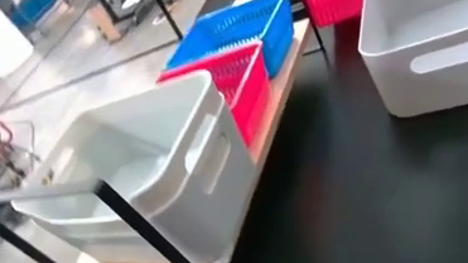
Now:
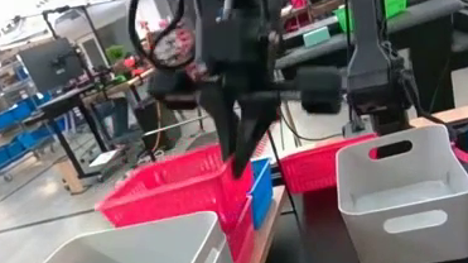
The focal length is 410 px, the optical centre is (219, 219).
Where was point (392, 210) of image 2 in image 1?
[421, 45]
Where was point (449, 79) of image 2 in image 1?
out of view
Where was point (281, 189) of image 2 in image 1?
[305, 23]
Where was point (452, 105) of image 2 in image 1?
out of view
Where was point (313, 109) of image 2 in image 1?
out of view
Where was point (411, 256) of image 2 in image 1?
[444, 97]
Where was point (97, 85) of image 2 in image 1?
out of view
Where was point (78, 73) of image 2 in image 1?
out of view
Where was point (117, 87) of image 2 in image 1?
out of view
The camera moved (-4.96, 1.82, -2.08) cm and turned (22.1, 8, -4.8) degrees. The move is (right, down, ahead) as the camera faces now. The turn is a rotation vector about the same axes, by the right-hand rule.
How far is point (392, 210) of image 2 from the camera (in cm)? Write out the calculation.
Same point in image 1: (421, 45)
Lens distortion: small
With the camera's turn undone = (421, 45) rotated by (-22.1, -8, 4.8) degrees = (348, 230)
Parallax in x = 348 - 392 = -44 px
Pixels from centre = 348 - 219 = 129 px
Depth = (focal length × move right - pixels from centre × move ahead) / parallax = (410 × (-4.96) - 129 × (-2.08)) / (-44) = (-2033.6 - (-268.32)) / (-44) = -1765.28 / (-44) = 40.1 cm
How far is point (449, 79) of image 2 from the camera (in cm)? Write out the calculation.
Same point in image 1: out of view, so can't triangulate
Estimated depth ≈ 94.3 cm
